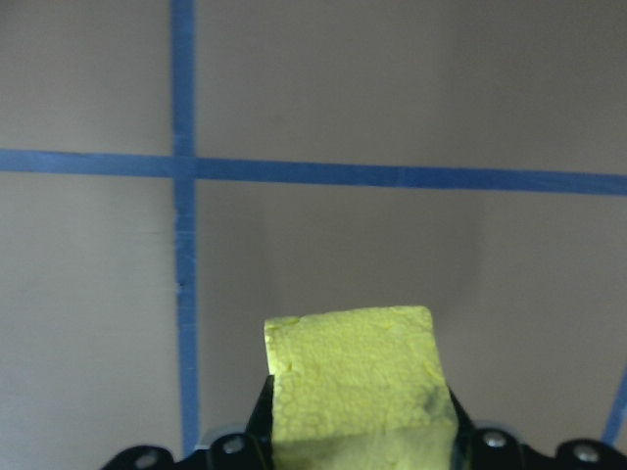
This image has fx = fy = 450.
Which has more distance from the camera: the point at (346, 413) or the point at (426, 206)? The point at (426, 206) sits farther back.
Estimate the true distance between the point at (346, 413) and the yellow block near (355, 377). About 1.2 cm apart.
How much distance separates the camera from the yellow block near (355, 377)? The yellow block near (355, 377) sits about 13.5 cm away.
